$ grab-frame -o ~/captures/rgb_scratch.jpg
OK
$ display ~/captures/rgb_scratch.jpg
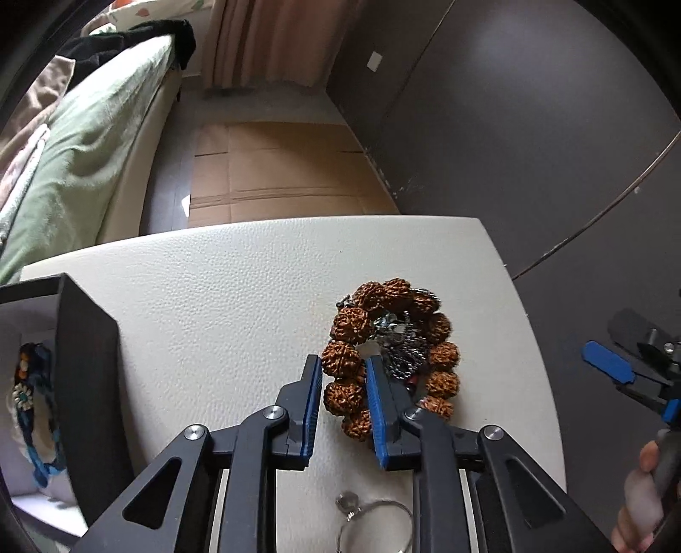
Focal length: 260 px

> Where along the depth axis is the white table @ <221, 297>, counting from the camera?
13.9 centimeters.
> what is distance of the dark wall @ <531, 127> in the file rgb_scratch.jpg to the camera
38.4 centimeters.
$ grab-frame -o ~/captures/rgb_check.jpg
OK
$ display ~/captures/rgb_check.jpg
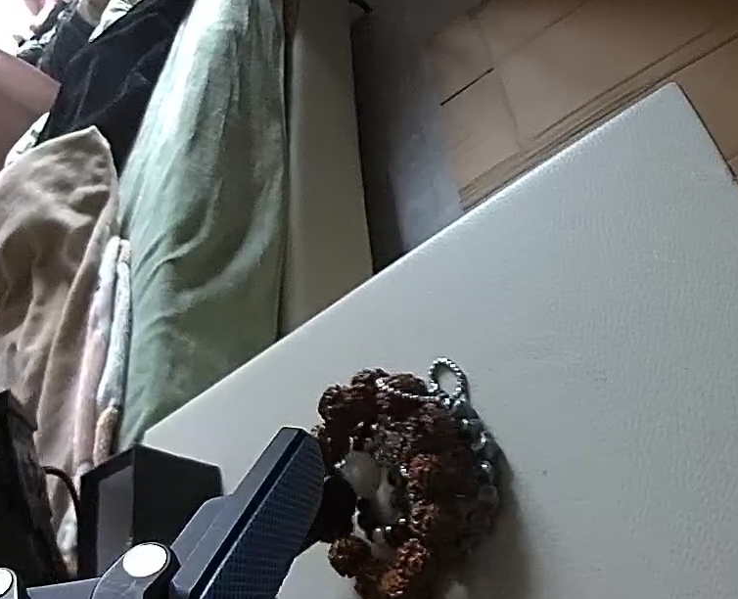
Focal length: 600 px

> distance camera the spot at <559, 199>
23.8 centimeters.
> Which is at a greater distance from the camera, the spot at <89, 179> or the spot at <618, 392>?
The spot at <89, 179>.
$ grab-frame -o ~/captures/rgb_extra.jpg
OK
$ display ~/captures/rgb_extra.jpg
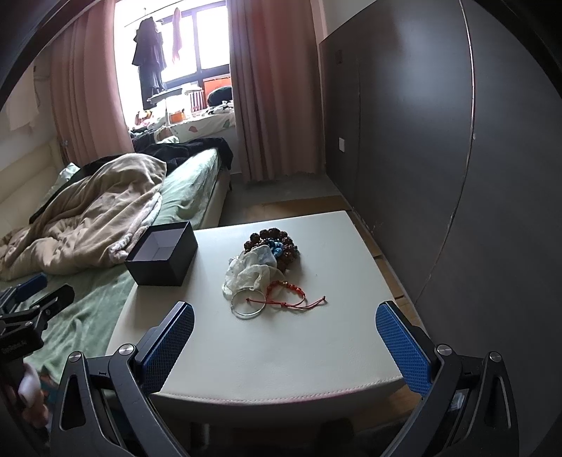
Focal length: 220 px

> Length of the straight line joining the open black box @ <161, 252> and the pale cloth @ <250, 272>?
23.9 centimeters.
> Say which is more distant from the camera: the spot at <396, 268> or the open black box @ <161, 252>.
The spot at <396, 268>.
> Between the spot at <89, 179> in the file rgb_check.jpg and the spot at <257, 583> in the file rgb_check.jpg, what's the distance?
75.2 centimeters.
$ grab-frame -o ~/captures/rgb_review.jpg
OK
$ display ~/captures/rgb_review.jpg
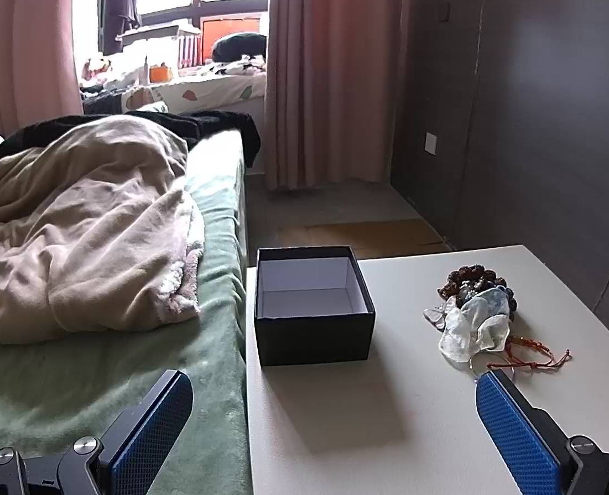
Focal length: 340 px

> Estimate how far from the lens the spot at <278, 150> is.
165.8 centimeters.
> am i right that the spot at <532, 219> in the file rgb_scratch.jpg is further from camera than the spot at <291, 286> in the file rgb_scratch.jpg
Yes.
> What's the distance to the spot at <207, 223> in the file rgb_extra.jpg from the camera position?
94.1 centimeters.
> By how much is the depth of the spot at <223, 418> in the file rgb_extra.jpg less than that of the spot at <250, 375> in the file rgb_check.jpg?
14.9 centimeters.
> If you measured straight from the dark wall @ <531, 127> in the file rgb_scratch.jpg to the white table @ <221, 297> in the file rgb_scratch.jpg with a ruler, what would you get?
67.6 centimeters.
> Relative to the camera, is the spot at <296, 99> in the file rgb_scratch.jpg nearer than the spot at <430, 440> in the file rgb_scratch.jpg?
No.
